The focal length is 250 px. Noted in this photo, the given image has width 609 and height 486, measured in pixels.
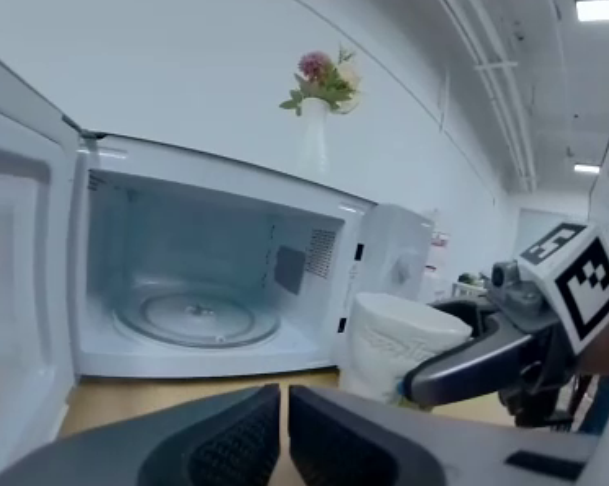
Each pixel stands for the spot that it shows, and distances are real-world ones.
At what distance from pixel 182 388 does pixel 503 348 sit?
12.04 inches

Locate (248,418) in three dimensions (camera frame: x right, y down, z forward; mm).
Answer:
(-19, 62, 73)

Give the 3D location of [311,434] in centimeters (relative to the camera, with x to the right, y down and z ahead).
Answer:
(0.4, 7.4, 8.0)

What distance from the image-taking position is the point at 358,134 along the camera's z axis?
140.5 centimetres

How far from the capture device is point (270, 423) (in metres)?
0.085

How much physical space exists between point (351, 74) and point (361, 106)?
1.131 metres

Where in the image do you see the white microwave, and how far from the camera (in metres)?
(219, 286), 0.491 metres

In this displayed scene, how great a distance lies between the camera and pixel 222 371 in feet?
0.834

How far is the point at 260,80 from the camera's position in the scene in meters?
0.976

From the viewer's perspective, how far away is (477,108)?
249.8 centimetres

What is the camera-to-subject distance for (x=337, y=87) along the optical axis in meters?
0.445

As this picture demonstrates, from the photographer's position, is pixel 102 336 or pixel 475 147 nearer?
pixel 102 336

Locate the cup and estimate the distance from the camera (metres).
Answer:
[400,343], 0.155 metres

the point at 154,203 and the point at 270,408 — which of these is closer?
the point at 270,408

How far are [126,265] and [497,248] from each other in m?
4.964

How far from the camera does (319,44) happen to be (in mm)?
1144

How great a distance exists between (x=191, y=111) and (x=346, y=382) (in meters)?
0.996

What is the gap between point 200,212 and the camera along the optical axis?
1.512 ft
